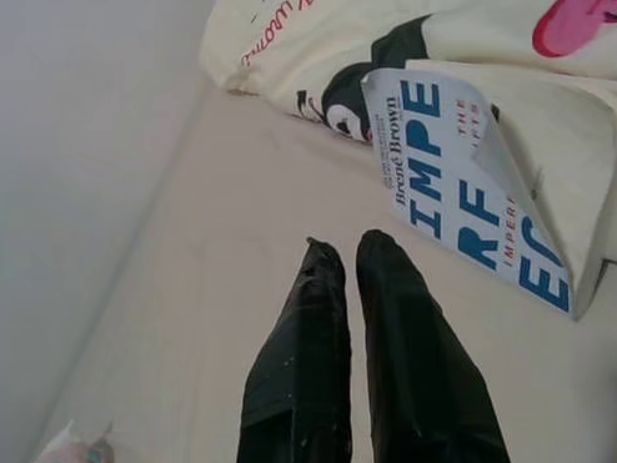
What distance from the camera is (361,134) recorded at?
1.637ft

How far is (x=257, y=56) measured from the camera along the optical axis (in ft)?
2.18

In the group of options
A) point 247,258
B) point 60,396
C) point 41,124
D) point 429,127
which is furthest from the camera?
point 60,396

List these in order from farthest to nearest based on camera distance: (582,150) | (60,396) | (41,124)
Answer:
(60,396) > (41,124) > (582,150)

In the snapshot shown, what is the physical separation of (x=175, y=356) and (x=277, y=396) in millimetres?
689

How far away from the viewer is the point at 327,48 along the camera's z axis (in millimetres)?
545

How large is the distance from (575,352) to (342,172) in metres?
0.29

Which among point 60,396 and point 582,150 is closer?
point 582,150

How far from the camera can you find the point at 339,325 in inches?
3.11

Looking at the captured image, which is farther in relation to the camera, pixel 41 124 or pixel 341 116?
pixel 41 124

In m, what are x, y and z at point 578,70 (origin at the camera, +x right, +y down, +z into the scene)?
(0.159, -0.095, 0.301)

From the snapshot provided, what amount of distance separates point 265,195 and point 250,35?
0.773ft

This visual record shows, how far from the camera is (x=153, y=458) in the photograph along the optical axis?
0.68 meters

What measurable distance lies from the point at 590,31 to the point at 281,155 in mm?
405

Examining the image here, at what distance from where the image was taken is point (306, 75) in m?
0.56

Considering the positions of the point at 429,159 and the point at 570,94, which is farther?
the point at 429,159

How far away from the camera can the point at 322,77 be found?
1.748 ft

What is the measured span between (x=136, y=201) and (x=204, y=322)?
0.38 meters

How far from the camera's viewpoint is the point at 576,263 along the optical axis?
0.31m

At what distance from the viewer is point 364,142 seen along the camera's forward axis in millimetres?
529

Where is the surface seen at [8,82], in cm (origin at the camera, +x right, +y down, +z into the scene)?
(-48.5, -24.0, 80.8)

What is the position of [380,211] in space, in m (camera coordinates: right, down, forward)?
(0.068, -0.019, 0.485)

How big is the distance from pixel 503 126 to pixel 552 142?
0.04 metres
